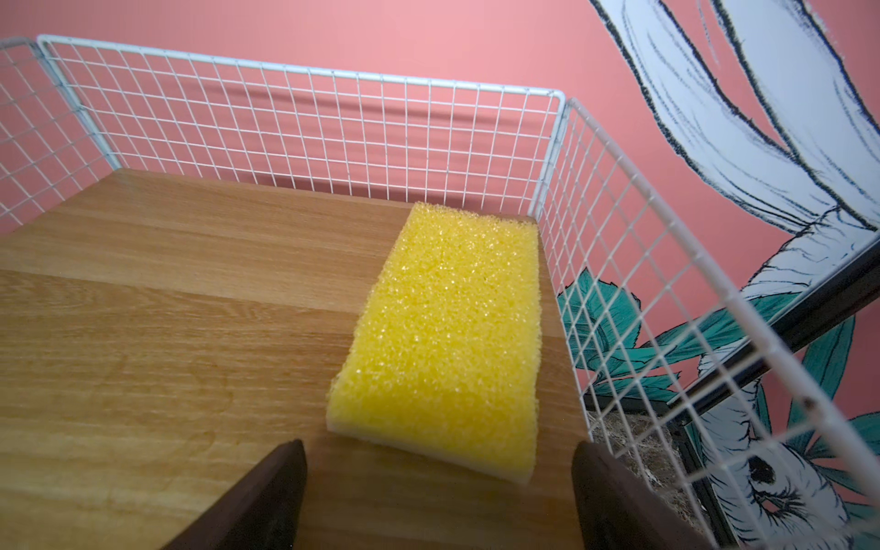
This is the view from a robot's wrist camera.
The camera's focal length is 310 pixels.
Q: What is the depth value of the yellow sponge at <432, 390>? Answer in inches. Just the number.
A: 3.9
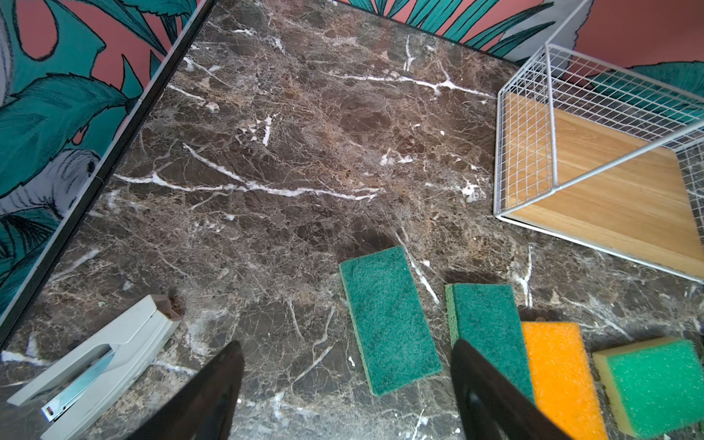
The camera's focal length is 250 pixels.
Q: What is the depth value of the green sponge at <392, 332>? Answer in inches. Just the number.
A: 9.4
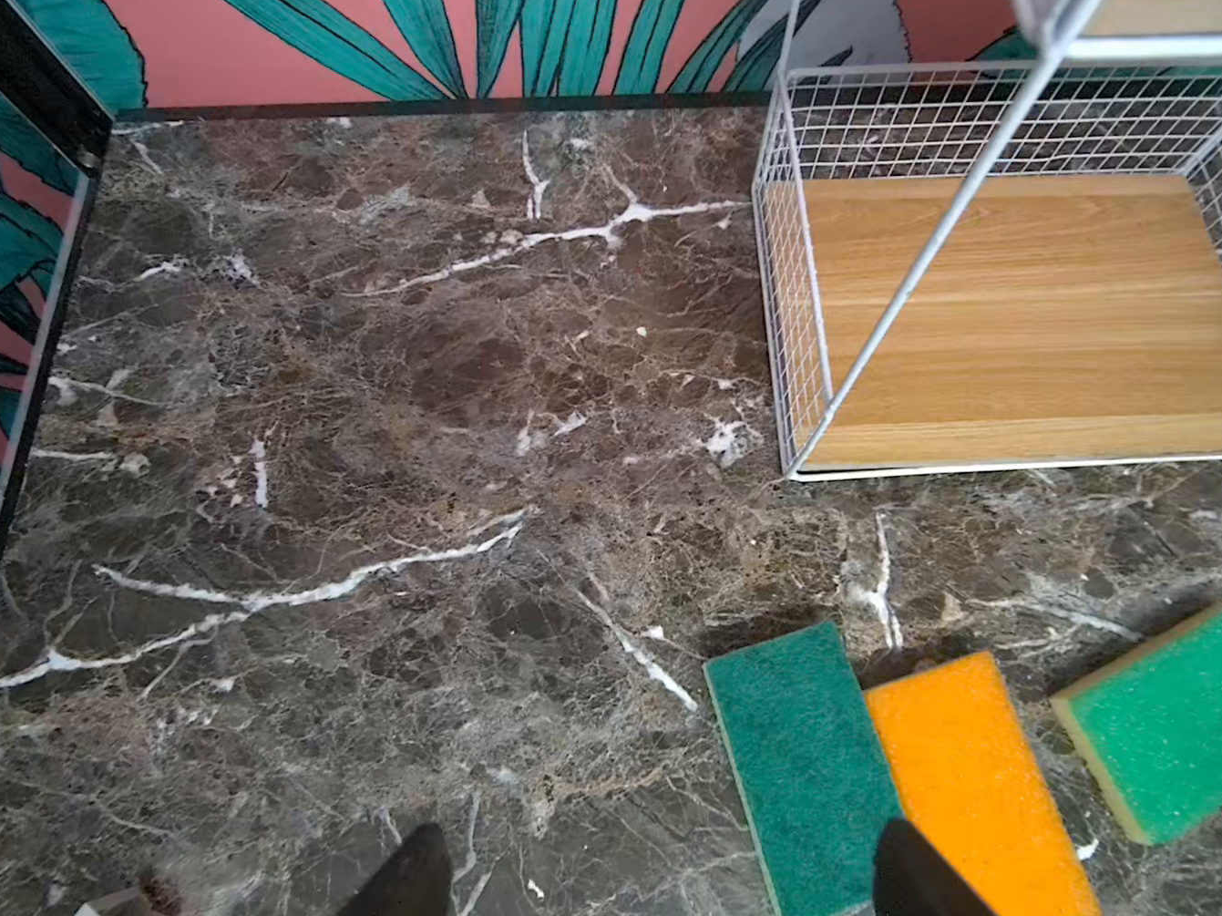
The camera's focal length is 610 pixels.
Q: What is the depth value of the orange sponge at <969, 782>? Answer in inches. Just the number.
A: 11.5
